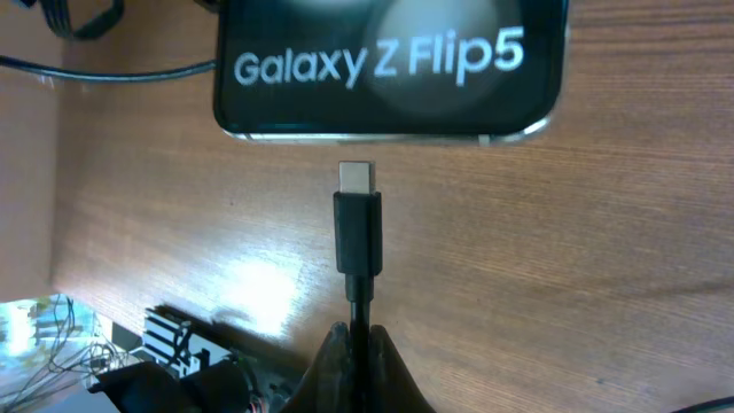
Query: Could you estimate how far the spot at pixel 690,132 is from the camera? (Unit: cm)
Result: I'd estimate 24.2 cm.
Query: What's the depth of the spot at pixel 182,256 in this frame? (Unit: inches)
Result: 19.8 in or so.
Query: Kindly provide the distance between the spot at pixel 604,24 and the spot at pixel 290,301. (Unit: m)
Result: That's roughly 0.375 m.
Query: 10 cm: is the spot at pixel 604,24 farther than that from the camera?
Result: yes
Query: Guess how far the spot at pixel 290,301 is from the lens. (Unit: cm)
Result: 40.9 cm.
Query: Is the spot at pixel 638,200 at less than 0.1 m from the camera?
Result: no
